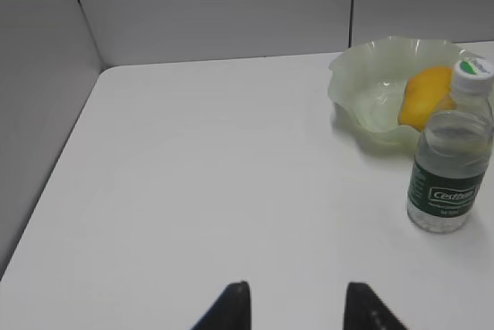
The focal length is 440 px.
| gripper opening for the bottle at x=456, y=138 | 0.058 m |
